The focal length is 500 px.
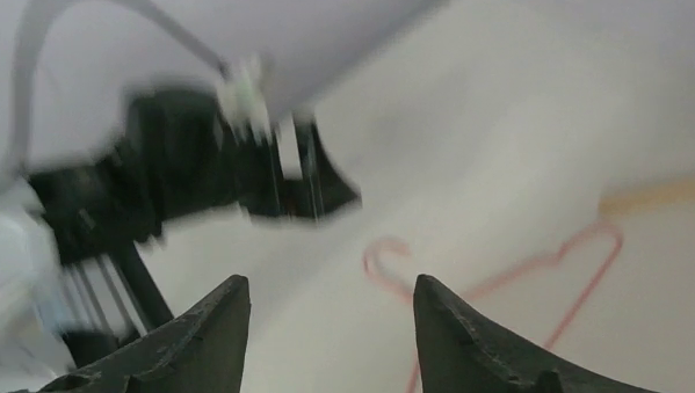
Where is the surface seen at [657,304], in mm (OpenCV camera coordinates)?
(313, 109, 503)

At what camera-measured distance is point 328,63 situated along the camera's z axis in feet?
2.833

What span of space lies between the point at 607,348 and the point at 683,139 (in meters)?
0.278

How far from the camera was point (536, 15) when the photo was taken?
2.527 ft

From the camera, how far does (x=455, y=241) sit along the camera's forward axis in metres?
0.598

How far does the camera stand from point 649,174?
583mm

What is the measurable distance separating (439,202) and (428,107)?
16.2 centimetres

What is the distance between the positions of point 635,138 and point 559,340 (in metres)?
0.275

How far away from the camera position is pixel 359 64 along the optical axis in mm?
868

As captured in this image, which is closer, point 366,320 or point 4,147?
point 366,320

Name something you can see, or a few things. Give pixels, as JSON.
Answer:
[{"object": "pink wire hanger", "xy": [369, 263]}]

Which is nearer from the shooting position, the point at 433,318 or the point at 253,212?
the point at 433,318

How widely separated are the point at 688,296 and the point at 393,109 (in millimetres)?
430

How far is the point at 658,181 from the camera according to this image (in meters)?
0.575

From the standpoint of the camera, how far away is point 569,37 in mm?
730

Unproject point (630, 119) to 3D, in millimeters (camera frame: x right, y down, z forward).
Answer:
(351, -94, 630)

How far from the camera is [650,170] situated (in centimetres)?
58.5

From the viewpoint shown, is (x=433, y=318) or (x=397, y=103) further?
(x=397, y=103)
